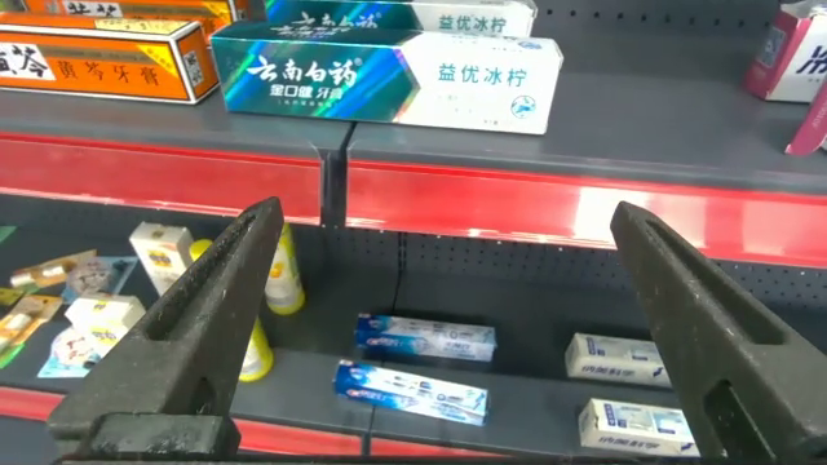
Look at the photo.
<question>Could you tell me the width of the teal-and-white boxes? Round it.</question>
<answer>0.06 m</answer>
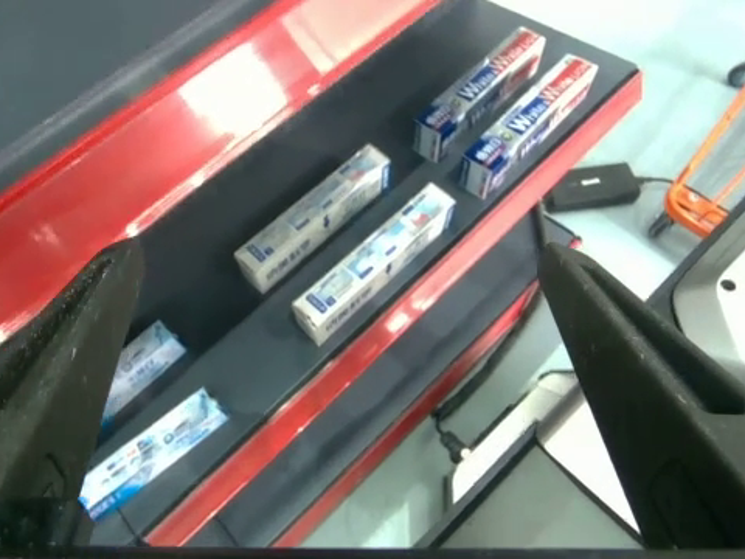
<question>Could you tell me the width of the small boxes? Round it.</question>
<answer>0.05 m</answer>
